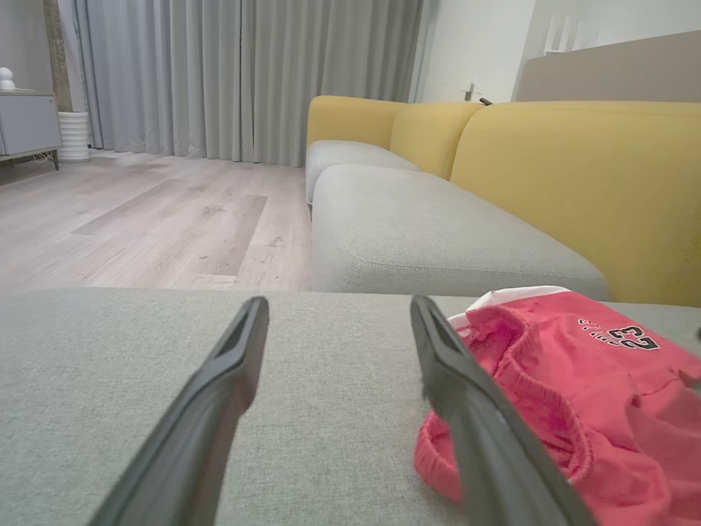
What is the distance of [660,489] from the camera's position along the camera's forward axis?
0.584 ft

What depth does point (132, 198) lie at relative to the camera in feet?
6.349

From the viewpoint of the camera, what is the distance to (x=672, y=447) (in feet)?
0.712

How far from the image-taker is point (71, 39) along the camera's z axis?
9.445 ft

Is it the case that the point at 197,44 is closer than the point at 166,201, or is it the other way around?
the point at 166,201

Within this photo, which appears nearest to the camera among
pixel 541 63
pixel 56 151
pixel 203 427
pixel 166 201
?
pixel 203 427

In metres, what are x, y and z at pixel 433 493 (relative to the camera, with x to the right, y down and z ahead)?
(0.046, 0.127, 0.191)

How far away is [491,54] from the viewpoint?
1971 millimetres

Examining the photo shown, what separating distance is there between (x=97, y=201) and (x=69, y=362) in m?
1.949

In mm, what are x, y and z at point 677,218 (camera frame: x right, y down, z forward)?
(591, -80, 649)

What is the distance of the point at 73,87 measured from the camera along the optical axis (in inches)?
114.11

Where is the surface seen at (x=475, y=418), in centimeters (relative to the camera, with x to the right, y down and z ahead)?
(2.4, 3.0, 6.8)

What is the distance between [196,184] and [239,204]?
22.47 inches

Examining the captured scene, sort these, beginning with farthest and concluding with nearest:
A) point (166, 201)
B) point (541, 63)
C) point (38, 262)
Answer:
point (166, 201) > point (541, 63) > point (38, 262)

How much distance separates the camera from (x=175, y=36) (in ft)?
9.963

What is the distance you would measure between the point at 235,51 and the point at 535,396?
12.118ft

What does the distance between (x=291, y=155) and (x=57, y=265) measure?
2.662 metres

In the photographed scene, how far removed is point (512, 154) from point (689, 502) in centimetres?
116.1

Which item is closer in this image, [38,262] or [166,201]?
[38,262]

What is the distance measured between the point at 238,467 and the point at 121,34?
393.7 cm

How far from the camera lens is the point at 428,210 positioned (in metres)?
0.895

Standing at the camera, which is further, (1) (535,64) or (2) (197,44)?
(2) (197,44)

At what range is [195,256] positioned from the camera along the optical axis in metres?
1.337
